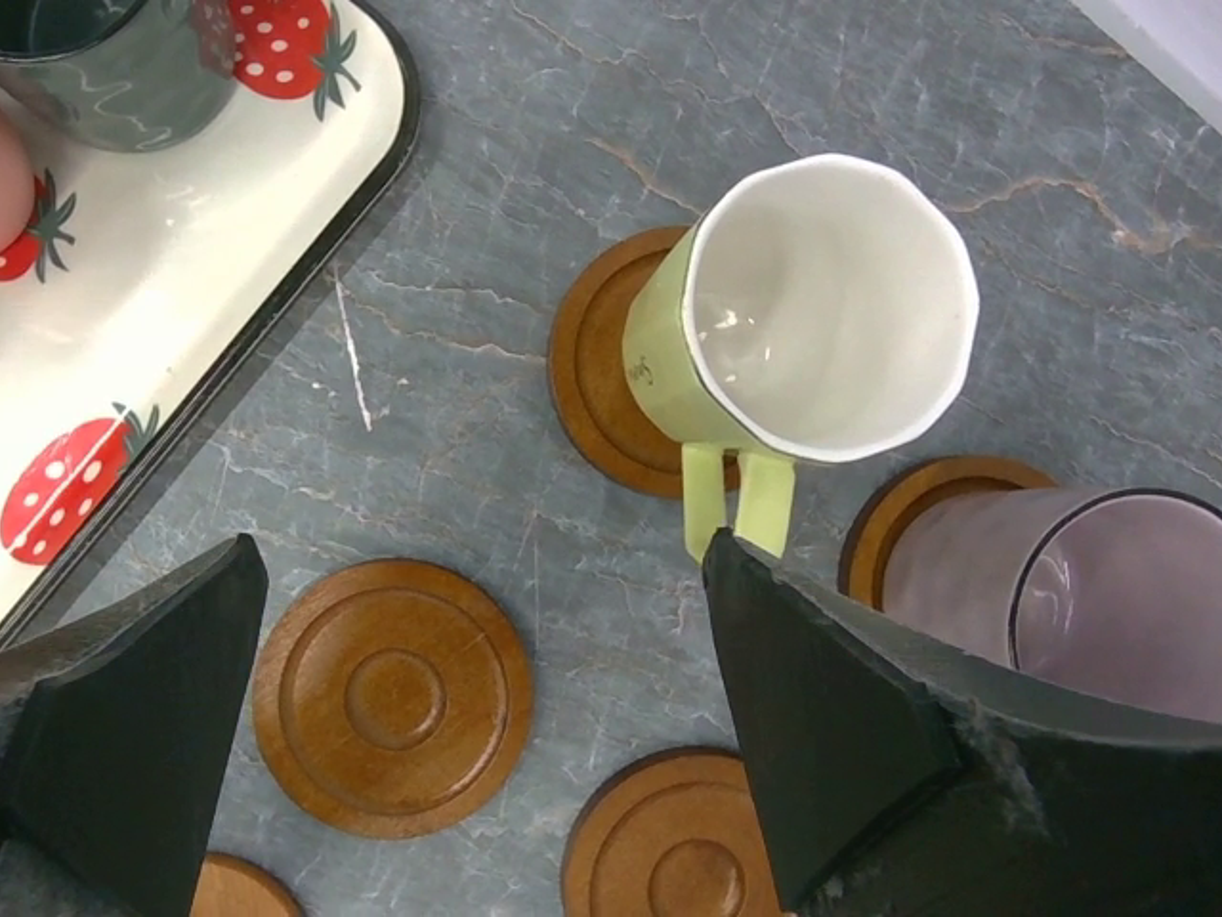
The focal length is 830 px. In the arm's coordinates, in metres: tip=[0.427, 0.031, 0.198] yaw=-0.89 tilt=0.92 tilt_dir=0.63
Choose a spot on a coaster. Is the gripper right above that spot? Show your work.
Coaster: at (600, 363)
Where the gripper would land: (453, 518)
Gap right in the image ≈ 0.058 m
Gap up in the image ≈ 0.062 m
Image right, in the arm's axes = (cos(yaw), sin(yaw)) = (cos(-0.89), sin(-0.89)) = (0.629, -0.777)
Image up, in the arm's axes = (-sin(yaw), cos(yaw)) = (0.777, 0.629)
Move = gap right × image right + gap up × image up = 0.058 × (0.629, -0.777) + 0.062 × (0.777, 0.629) = (0.085, -0.006) m
Target = tip + move = (0.427, 0.031) + (0.085, -0.006) = (0.512, 0.025) m
Distance to move = √(0.085² + (-0.006)²) = 0.085 m
Lined up (within 0.02 m)? 0.085 ≥ 0.02, so no
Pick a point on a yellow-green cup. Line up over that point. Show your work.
Yellow-green cup: at (827, 306)
Where the gripper would land: (453, 518)
Gap right in the image ≈ 0.126 m
Gap up in the image ≈ 0.076 m
Image right, in the arm's axes = (cos(yaw), sin(yaw)) = (cos(-0.89), sin(-0.89)) = (0.629, -0.777)
Image up, in the arm's axes = (-sin(yaw), cos(yaw)) = (0.777, 0.629)
Move = gap right × image right + gap up × image up = 0.126 × (0.629, -0.777) + 0.076 × (0.777, 0.629) = (0.138, -0.050) m
Target = tip + move = (0.427, 0.031) + (0.138, -0.050) = (0.565, -0.019) m
Distance to move = √(0.138² + (-0.050)²) = 0.147 m
Lined up to begin with (within 0.02 m)? 0.147 ≥ 0.02, so no
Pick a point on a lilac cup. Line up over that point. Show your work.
Lilac cup: at (1119, 602)
Where the gripper would land: (453, 518)
Gap right in the image ≈ 0.250 m
Gap up in the image ≈ -0.030 m
Image right, in the arm's axes = (cos(yaw), sin(yaw)) = (cos(-0.89), sin(-0.89)) = (0.629, -0.777)
Image up, in the arm's axes = (-sin(yaw), cos(yaw)) = (0.777, 0.629)
Move = gap right × image right + gap up × image up = 0.250 × (0.629, -0.777) + (-0.030) × (0.777, 0.629) = (0.134, -0.213) m
Target = tip + move = (0.427, 0.031) + (0.134, -0.213) = (0.561, -0.182) m
Distance to move = √(0.134² + (-0.213)²) = 0.252 m
Lined up to begin with (within 0.02 m)? 0.252 ≥ 0.02, so no
